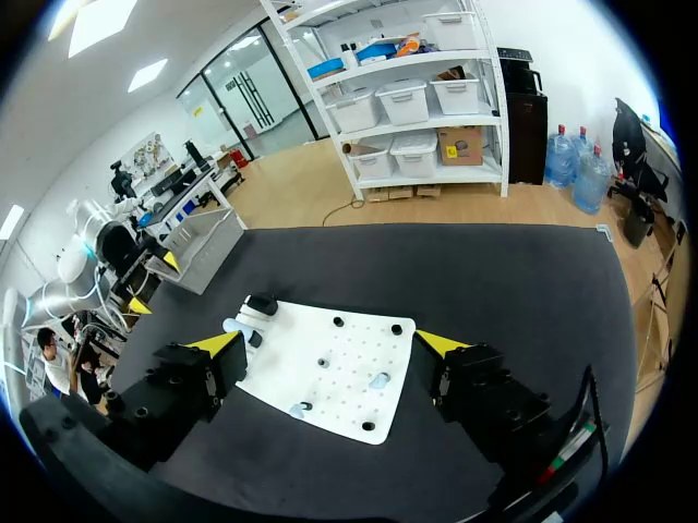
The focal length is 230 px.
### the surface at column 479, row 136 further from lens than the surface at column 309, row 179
no

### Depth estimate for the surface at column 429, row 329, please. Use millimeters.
Around 254 mm.

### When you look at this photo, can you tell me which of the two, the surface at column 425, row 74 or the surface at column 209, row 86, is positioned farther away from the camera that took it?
The surface at column 209, row 86 is further.

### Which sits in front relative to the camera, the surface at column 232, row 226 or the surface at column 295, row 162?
Pretty sure it's the surface at column 232, row 226.

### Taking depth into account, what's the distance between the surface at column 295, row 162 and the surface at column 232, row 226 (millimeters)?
Just about 2820 mm.

